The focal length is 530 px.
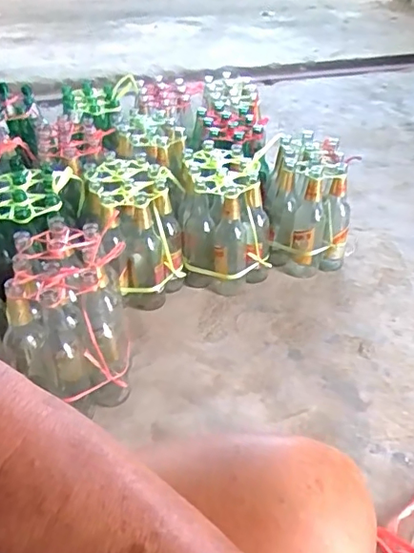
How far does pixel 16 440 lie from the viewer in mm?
242

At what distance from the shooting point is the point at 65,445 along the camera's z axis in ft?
0.801

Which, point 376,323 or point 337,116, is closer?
point 376,323

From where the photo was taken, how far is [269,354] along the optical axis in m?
1.070

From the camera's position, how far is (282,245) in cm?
126.2

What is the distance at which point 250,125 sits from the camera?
1341mm

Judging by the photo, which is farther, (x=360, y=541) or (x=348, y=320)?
(x=348, y=320)

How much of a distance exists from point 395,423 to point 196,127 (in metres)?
0.907

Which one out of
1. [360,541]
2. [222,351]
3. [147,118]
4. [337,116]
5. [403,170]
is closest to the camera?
[360,541]

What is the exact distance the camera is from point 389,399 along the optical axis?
98.4 centimetres

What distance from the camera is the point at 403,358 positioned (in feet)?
3.521

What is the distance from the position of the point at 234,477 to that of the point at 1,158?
3.605 feet

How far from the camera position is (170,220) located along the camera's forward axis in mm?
1111

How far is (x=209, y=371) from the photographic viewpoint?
1.027 m

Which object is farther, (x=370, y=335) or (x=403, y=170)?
(x=403, y=170)

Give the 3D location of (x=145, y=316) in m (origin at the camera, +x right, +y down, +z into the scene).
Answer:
(-0.131, 0.085, 1.136)

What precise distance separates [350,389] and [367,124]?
1500mm

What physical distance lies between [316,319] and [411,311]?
231 millimetres

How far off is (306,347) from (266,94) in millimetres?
1460

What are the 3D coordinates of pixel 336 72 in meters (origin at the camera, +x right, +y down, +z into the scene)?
(0.596, -0.939, 2.458)

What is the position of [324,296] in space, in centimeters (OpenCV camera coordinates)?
(26.6, 4.4, 119.6)

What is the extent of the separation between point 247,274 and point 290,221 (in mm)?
164

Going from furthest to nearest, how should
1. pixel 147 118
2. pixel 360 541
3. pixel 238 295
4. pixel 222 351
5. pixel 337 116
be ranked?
pixel 337 116 > pixel 147 118 > pixel 238 295 > pixel 222 351 > pixel 360 541
